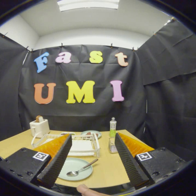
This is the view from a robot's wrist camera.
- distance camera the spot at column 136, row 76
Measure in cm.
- Approx. 114.1cm
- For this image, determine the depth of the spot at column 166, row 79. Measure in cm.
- Approx. 70.8cm
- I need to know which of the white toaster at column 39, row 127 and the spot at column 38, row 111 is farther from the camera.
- The spot at column 38, row 111
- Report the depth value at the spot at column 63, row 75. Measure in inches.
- Approx. 40.8in
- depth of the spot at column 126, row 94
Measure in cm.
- Approx. 112.3cm
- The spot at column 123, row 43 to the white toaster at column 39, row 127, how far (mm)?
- Approx. 1861mm
